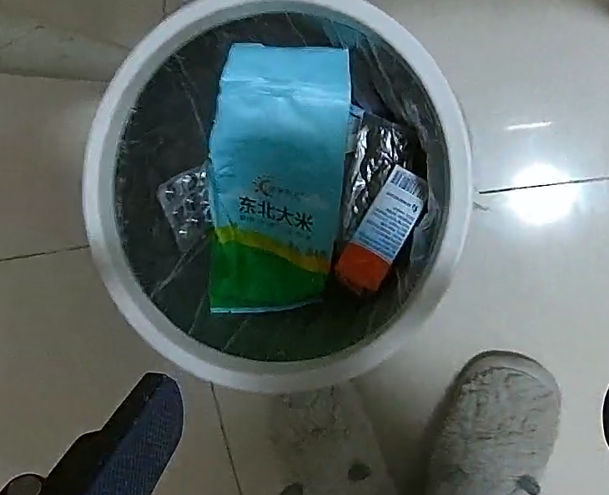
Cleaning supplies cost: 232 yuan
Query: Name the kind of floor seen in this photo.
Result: Shiny pale tiles
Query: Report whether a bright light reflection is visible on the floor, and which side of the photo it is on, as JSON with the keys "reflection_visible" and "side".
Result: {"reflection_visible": true, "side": "right"}
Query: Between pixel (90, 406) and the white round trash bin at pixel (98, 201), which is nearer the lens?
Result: the white round trash bin at pixel (98, 201)
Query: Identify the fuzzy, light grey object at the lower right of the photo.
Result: A slipper
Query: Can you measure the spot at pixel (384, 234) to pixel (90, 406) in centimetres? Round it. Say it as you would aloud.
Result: fifty-six centimetres
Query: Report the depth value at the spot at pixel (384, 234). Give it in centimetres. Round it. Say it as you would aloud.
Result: thirty-three centimetres
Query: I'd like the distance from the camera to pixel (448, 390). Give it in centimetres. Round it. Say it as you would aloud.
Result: fifty-four centimetres
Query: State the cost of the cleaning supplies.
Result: The cleaning supplies cost 232 yuan.
